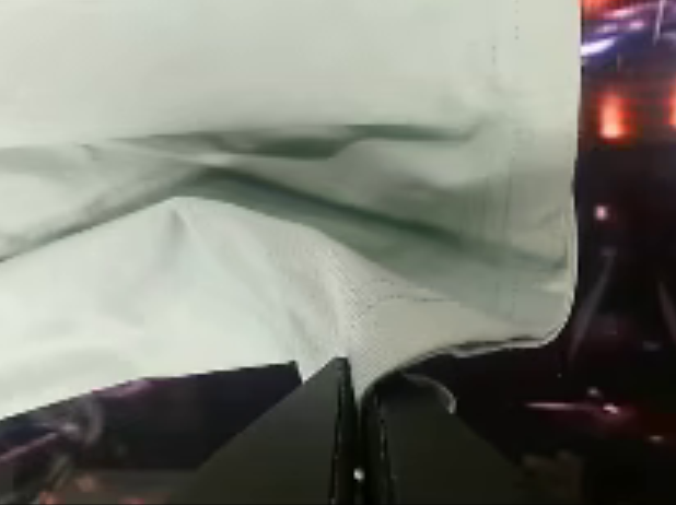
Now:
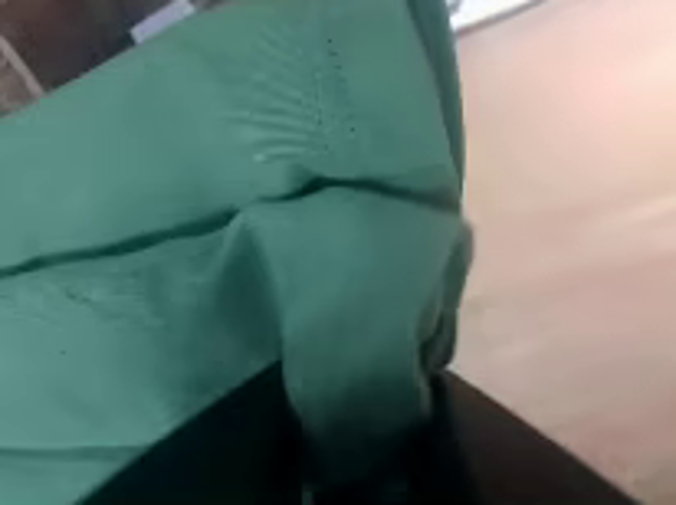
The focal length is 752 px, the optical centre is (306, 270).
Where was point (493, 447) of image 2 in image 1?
on the gripper
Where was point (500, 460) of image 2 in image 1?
on the gripper
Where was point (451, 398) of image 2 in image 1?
on the gripper
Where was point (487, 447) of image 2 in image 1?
on the gripper
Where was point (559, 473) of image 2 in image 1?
on the gripper
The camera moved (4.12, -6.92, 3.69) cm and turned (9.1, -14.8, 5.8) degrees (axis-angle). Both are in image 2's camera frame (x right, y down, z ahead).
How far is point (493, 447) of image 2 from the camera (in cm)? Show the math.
In image 1: it moves with the camera, so can't triangulate
Depth by eye ≈ 11.9 cm
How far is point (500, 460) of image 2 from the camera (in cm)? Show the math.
In image 1: it moves with the camera, so can't triangulate
Depth by eye ≈ 11.4 cm
